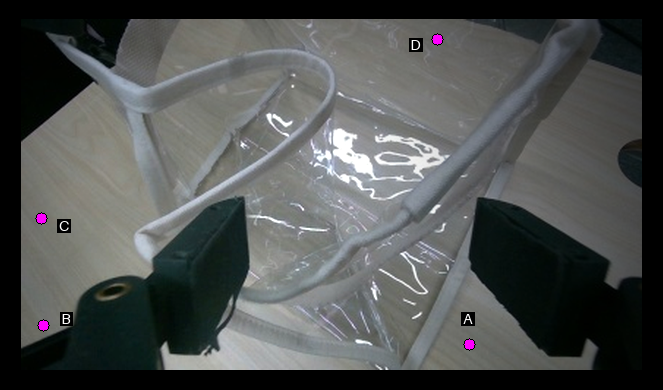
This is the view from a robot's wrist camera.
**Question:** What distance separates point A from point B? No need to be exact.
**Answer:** Approximately 35 centimetres.

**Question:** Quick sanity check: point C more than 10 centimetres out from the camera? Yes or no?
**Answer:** yes

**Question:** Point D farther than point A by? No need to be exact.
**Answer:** Point D is 12 centimetres farther back.

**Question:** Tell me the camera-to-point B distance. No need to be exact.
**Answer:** Roughly 27 centimetres from the viewpoint.

